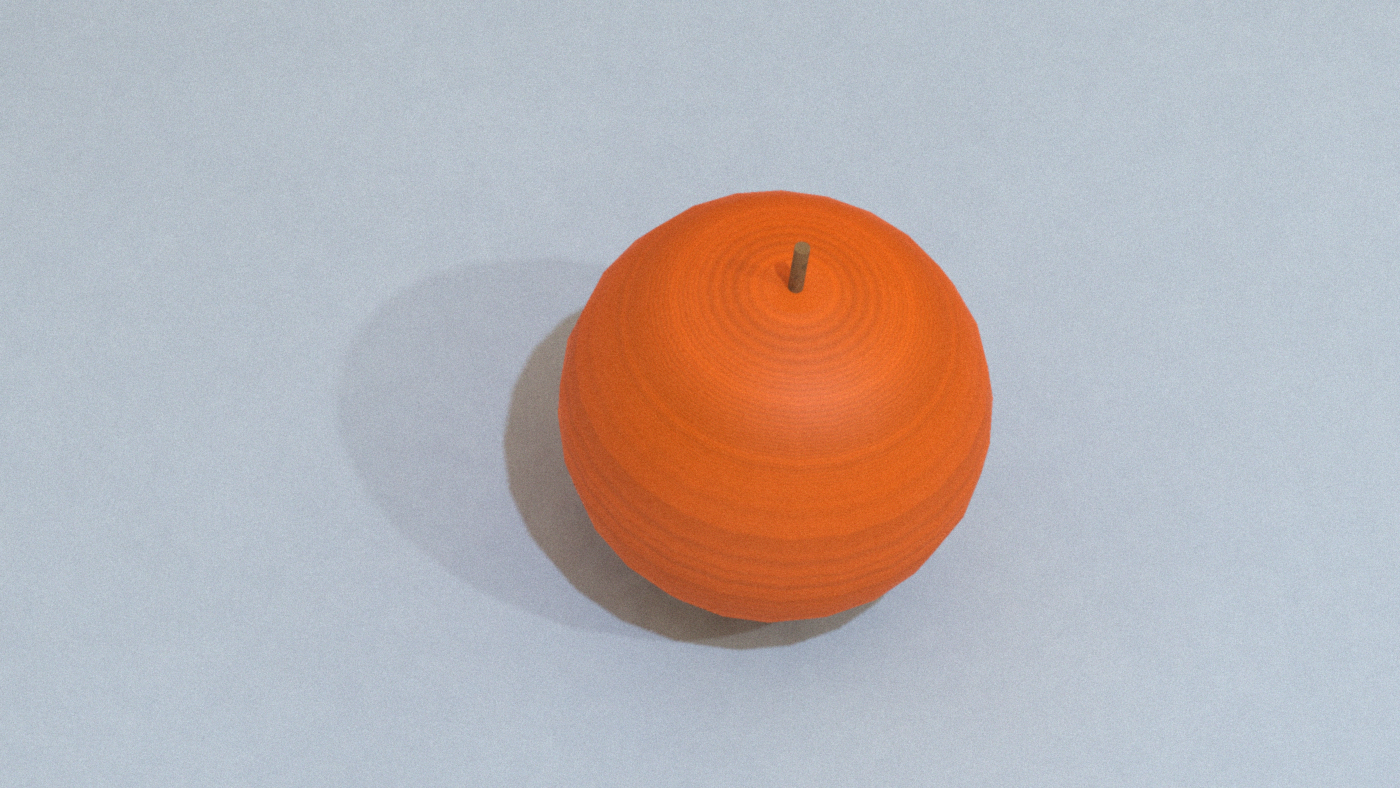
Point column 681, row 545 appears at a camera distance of 47.1 cm.
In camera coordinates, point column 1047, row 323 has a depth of 55.1 cm.
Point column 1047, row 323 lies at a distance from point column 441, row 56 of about 13.0 cm.
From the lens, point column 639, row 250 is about 48.3 cm away.
